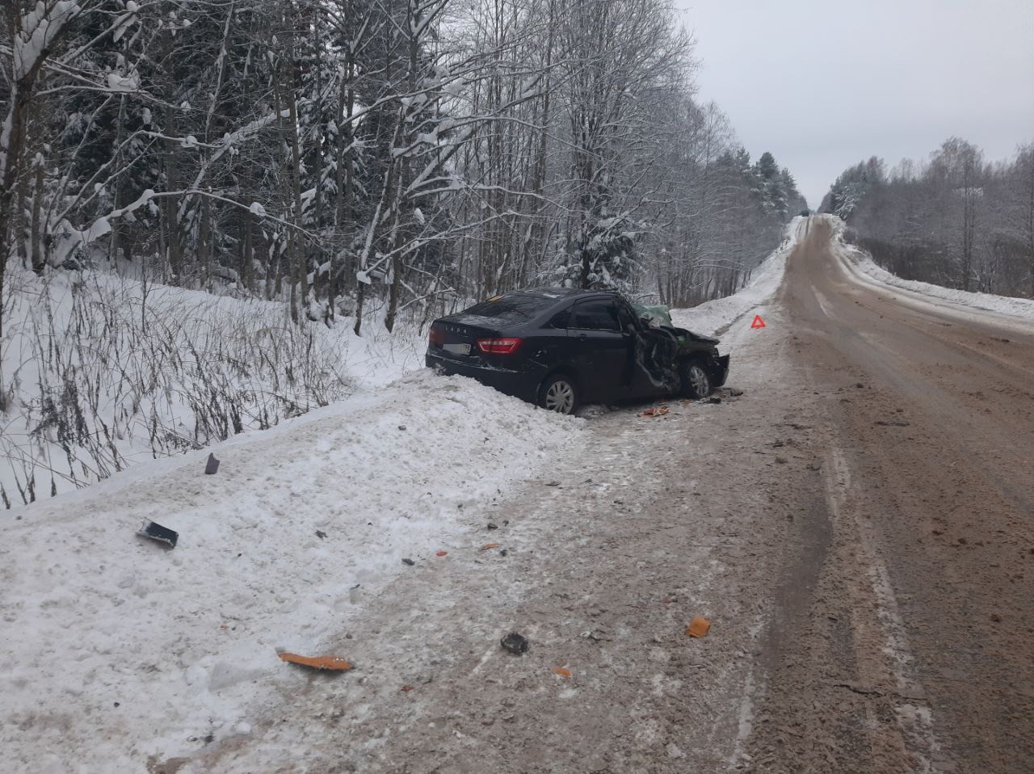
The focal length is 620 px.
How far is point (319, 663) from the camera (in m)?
3.16
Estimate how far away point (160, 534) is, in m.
3.75
